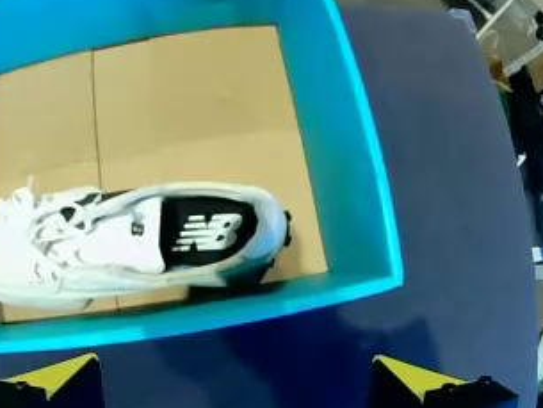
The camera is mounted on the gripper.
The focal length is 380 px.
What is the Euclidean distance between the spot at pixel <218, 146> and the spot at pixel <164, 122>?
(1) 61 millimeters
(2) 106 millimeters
1
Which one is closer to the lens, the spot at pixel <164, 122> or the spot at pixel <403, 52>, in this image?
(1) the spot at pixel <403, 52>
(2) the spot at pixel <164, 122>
2
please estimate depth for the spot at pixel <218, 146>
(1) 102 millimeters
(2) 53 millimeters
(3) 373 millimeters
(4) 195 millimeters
3
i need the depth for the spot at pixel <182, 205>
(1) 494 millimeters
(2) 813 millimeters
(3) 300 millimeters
3
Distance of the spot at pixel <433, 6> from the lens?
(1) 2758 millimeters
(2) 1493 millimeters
2
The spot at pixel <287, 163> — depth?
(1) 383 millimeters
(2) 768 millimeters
1
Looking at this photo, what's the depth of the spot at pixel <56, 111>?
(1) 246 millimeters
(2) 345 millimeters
2
